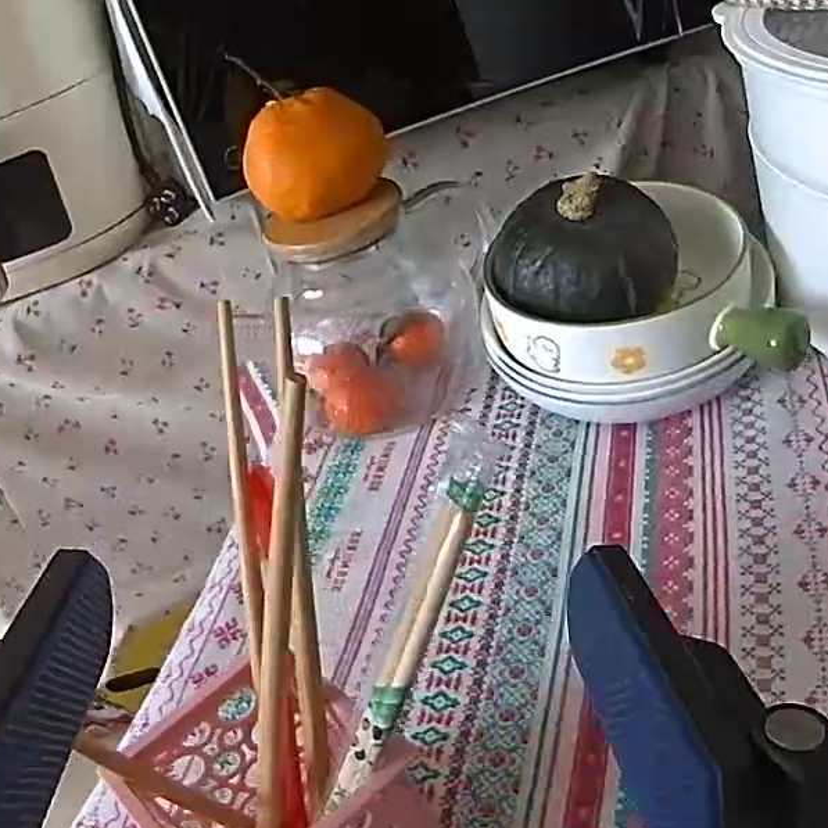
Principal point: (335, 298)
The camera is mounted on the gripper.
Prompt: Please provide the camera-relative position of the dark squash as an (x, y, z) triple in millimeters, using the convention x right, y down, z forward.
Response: (122, -45, 415)

